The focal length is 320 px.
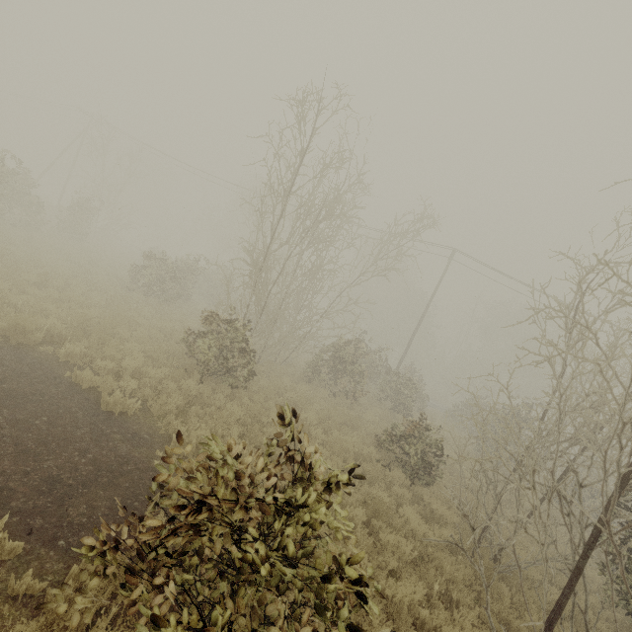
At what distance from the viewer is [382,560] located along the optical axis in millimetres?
5914

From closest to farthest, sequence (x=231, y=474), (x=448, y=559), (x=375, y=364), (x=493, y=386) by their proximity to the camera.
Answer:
(x=231, y=474) → (x=448, y=559) → (x=375, y=364) → (x=493, y=386)

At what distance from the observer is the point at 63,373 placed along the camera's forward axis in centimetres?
748

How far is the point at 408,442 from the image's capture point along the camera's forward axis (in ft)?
34.6

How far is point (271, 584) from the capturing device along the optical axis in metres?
2.29

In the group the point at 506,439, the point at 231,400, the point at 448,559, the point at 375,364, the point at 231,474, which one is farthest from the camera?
the point at 375,364

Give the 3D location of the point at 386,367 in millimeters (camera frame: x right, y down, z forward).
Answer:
(5230, 3840, 23406)

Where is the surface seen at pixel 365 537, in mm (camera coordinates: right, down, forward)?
(1002, 4453, 6348)

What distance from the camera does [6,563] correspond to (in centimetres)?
346

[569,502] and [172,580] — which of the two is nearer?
[172,580]

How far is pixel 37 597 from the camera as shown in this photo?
3301mm

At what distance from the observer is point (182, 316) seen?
1606cm

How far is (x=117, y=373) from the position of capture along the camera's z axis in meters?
8.66

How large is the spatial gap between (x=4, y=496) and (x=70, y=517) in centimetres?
86

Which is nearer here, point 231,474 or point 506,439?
point 231,474

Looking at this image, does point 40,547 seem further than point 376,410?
No

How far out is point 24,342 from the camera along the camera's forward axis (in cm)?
796

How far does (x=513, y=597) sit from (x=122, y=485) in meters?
8.19

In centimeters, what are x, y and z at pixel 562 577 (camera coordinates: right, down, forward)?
(672, 712, 862)

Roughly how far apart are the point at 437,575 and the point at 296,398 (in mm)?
6694

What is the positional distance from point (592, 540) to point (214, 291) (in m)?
24.5

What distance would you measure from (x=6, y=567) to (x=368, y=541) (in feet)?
17.8

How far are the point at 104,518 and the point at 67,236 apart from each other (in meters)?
27.3
